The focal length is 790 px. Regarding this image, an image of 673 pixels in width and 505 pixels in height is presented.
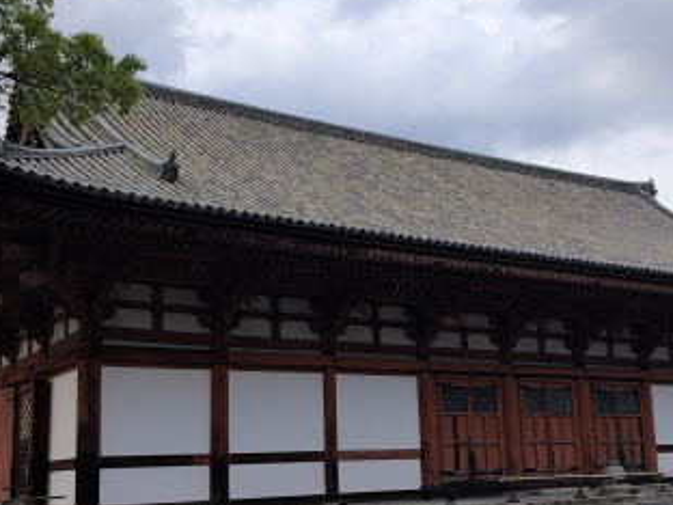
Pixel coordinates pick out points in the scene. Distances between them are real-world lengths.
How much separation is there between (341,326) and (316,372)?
2.91ft

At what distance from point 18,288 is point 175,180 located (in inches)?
118

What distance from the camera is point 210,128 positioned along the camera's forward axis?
58.0ft

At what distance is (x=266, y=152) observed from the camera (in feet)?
57.0

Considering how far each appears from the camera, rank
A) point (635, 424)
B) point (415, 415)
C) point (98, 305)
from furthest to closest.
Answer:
point (635, 424) > point (415, 415) > point (98, 305)

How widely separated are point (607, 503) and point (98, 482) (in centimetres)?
833

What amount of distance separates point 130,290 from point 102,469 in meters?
2.69

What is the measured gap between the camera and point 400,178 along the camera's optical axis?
1877 cm

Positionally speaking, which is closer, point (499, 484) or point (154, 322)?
point (154, 322)

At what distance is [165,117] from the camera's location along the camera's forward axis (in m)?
17.2

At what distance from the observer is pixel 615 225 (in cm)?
2115

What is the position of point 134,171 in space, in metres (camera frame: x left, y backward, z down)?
(3.11, -12.49, -1.23)

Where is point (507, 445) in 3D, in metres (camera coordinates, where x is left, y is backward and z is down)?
(-3.31, -14.96, 3.73)

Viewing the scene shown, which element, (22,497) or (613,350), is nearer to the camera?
(22,497)

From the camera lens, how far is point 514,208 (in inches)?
768

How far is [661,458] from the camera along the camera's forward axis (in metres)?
16.8

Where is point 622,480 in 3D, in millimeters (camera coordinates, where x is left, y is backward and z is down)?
(-5806, -15635, 4618)

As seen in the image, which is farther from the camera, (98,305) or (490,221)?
(490,221)

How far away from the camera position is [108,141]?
47.2 ft

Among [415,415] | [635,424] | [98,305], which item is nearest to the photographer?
[98,305]

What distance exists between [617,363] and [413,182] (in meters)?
6.19

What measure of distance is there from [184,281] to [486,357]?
6287 mm

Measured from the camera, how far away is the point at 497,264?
1337cm
